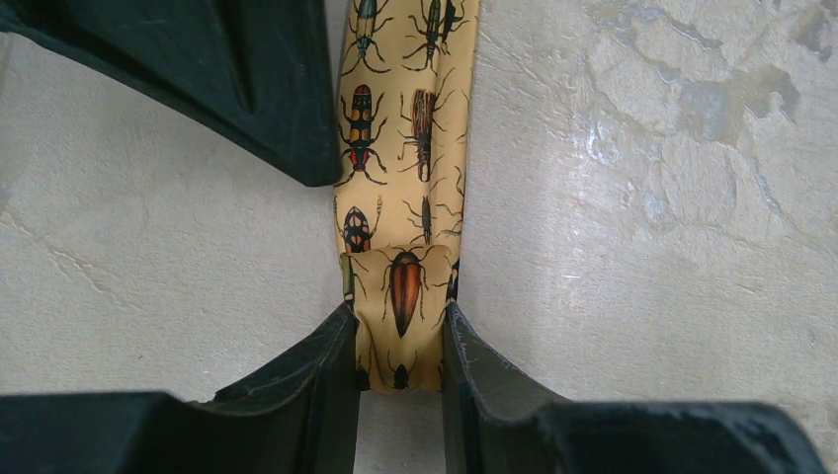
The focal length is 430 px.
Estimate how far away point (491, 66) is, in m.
0.165
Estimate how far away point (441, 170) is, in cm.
15.2
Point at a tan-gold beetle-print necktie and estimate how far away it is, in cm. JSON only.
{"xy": [411, 39], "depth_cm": 15.2}
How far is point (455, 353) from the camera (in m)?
0.097
